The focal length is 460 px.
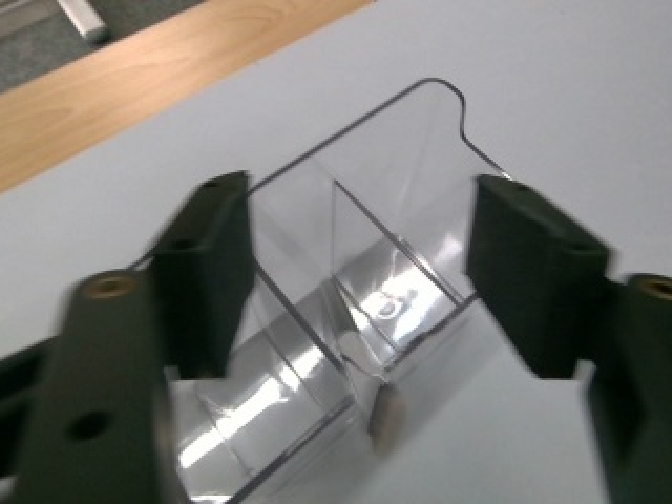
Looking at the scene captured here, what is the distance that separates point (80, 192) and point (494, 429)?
24.0cm

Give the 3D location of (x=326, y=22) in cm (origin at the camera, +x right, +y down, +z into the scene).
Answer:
(-0.7, -17.1, 33.9)

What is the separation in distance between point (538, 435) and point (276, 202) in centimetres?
15.2

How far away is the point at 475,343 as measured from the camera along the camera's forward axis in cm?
21.3

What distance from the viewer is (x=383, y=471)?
18.8cm

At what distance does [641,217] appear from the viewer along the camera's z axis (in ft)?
0.805

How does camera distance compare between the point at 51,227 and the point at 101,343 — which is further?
the point at 51,227

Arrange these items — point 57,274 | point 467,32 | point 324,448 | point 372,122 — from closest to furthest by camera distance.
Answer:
point 372,122
point 324,448
point 57,274
point 467,32

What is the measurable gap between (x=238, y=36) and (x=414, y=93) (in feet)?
0.776

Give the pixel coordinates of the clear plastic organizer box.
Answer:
(364, 284)

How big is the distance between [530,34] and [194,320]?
0.320 m

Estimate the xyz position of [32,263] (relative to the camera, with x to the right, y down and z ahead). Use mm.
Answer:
(-152, 6, 227)

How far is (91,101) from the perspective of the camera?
303 mm

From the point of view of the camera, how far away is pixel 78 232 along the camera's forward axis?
0.773ft

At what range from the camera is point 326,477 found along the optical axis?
18.6 centimetres

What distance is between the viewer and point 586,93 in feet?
0.939

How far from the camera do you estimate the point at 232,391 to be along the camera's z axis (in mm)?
200

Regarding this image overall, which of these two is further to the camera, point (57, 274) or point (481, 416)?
point (57, 274)
